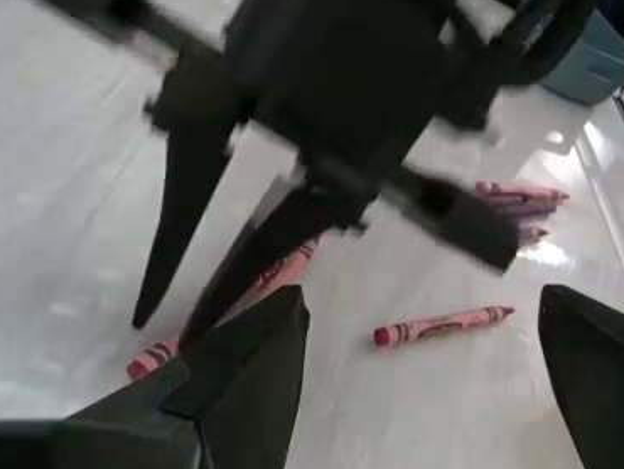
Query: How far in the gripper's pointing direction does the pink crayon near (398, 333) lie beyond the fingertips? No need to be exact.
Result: 5 inches
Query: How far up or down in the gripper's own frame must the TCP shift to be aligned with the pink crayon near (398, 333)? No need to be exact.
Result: 3 inches down
